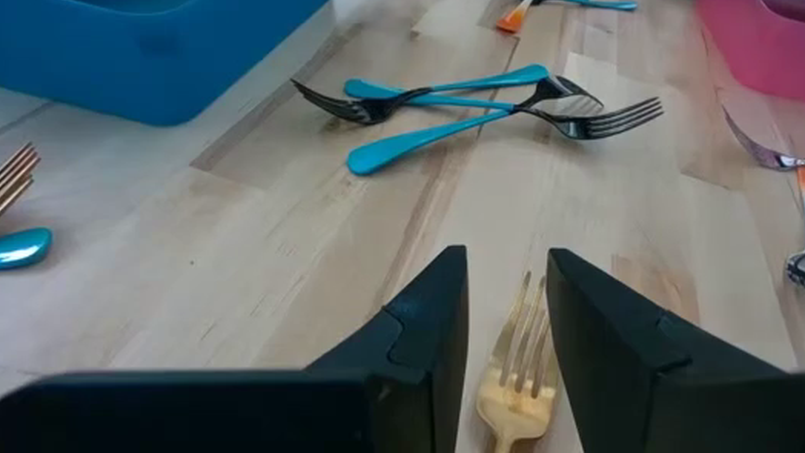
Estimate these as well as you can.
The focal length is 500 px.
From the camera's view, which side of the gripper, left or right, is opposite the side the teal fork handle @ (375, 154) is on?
Right
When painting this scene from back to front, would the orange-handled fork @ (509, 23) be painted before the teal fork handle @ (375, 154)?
Yes
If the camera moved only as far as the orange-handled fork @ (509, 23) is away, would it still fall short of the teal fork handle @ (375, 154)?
No
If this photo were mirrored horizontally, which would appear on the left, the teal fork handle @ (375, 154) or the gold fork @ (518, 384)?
The gold fork
